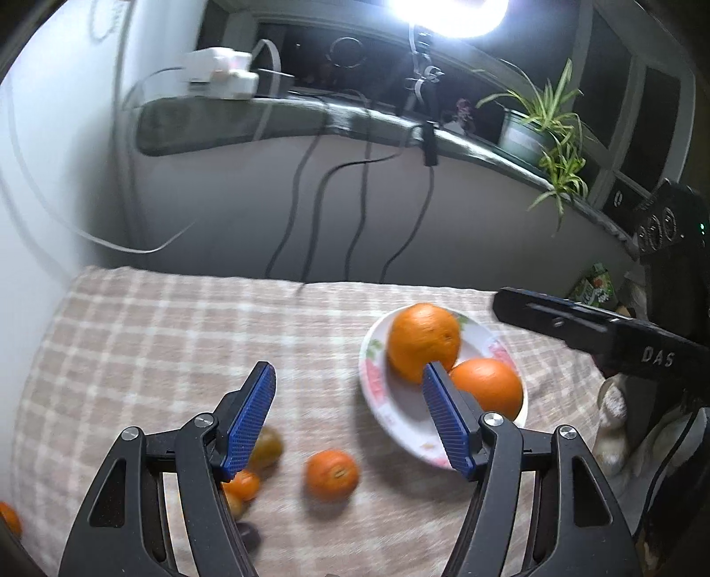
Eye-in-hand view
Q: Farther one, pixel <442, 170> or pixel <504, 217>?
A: pixel <504, 217>
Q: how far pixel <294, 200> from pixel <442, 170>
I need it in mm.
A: 240
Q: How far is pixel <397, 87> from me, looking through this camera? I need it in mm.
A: 352
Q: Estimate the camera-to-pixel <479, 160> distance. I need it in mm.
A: 376
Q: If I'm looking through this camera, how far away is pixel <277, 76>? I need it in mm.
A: 277
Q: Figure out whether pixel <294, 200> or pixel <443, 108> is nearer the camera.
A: pixel <294, 200>
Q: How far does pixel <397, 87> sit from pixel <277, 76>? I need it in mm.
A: 199
